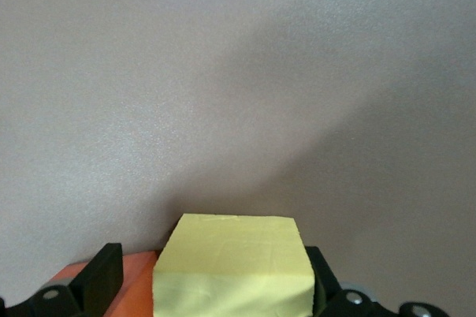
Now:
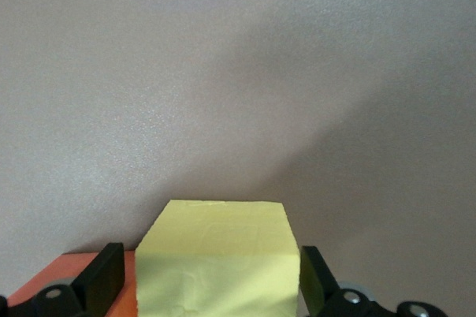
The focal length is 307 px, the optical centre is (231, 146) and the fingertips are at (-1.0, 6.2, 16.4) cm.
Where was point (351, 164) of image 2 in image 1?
[354, 166]
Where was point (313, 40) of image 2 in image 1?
[314, 44]
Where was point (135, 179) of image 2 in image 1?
[137, 182]
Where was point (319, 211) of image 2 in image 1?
[323, 212]
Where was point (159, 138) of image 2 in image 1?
[161, 141]
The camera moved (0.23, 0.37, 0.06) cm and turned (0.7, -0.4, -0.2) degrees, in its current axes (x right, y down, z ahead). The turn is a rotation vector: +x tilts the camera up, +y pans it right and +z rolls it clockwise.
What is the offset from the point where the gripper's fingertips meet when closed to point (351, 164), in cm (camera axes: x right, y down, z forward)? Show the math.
In image 1: (354, 166)
Lens distortion: small
Without the rotation = (354, 166) rotated by (-0.7, 0.4, 0.2) degrees = (357, 170)
Disparity in x = 357 - 351 = 6 px, too small to triangulate
Estimated depth: about 16.6 cm
Right of the camera = (x - centre x) * depth / focal length = (351 - 231) * 16.6 / 307 = 6.5 cm
Down from the camera = (y - centre y) * depth / focal length = (164 - 146) * 16.6 / 307 = 1.0 cm
From the fingertips = (right, down, depth) - fingertips = (6.5, 1.0, 16.6) - (-1.0, 6.2, 16.4) = (7.5, -5.2, 0.2) cm
Between the fingers? no
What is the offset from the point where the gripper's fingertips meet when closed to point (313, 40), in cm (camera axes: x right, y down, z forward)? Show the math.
In image 1: (314, 44)
Lens distortion: small
Without the rotation = (314, 44) rotated by (-0.7, 0.4, 0.2) degrees = (316, 48)
Disparity in y = 48 - 40 = 8 px, too small to triangulate
Estimated depth: about 15.7 cm
Right of the camera = (x - centre x) * depth / focal length = (313 - 231) * 15.7 / 307 = 4.2 cm
Down from the camera = (y - centre y) * depth / focal length = (40 - 146) * 15.7 / 307 = -5.4 cm
From the fingertips = (right, down, depth) - fingertips = (4.2, -5.4, 15.7) - (-1.0, 6.2, 16.4) = (5.2, -11.6, -0.7) cm
Between the fingers? no
